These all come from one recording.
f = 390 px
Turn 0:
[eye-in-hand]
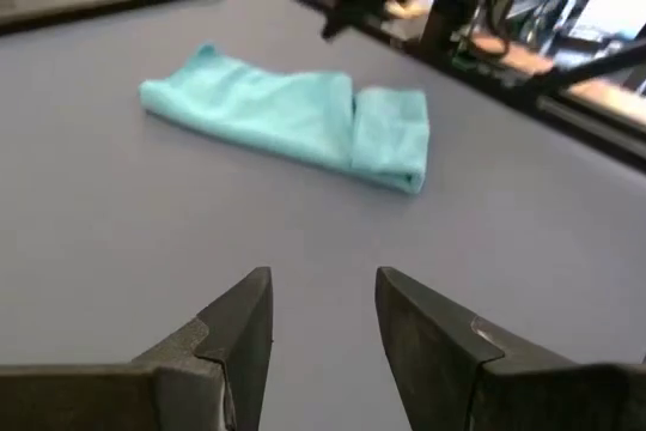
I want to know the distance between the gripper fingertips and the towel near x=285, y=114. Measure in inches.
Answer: About 13.5 inches.
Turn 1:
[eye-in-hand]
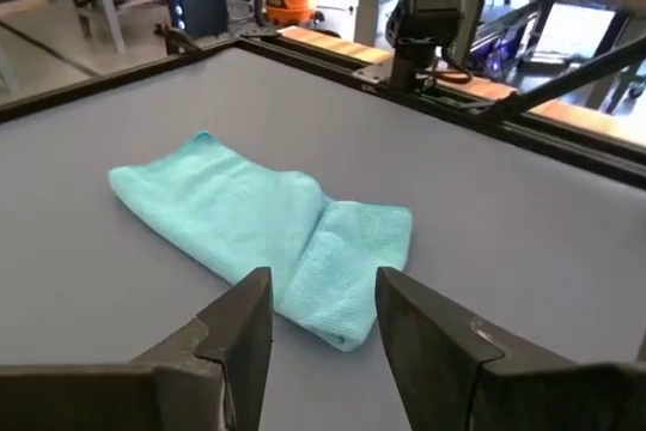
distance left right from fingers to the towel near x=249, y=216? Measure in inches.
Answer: Left by 1.9 inches.
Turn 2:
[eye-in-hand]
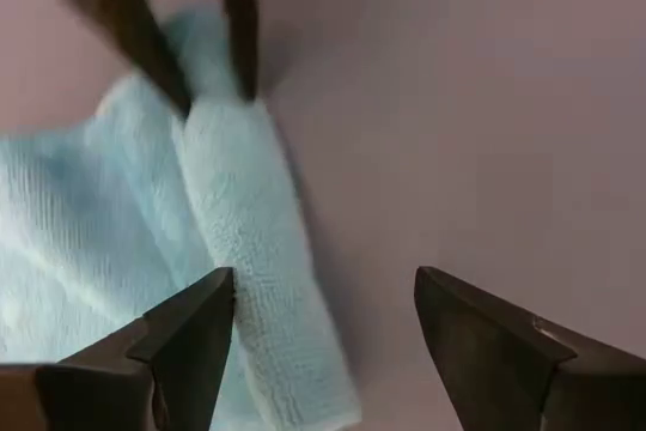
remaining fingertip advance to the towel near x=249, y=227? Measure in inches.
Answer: About 1.2 inches.
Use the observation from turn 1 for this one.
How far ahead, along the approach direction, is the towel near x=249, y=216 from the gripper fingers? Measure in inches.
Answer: About 10.5 inches.
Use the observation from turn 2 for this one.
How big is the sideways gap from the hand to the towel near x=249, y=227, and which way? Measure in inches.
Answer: Left by 0.9 inches.
